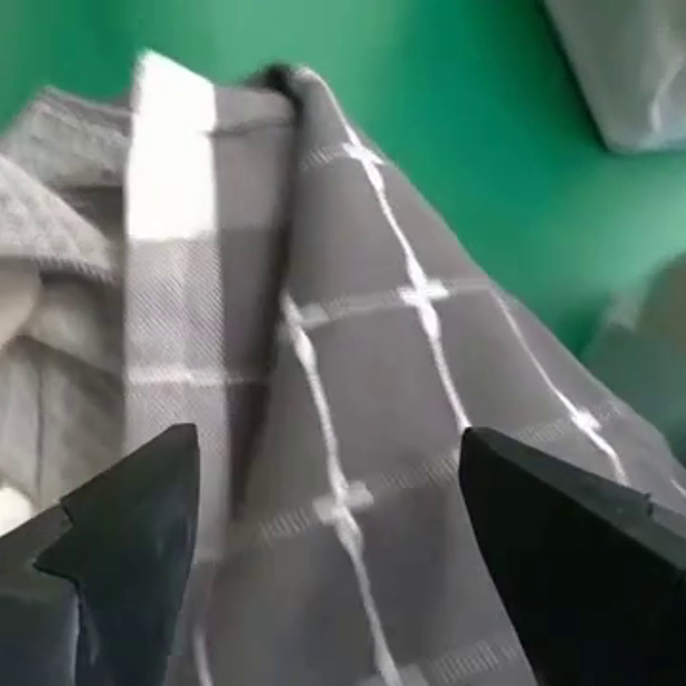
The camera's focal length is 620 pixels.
How long is a straight line from the fingertips to the checked towel near (370, 475)? Use meters.
about 0.012 metres
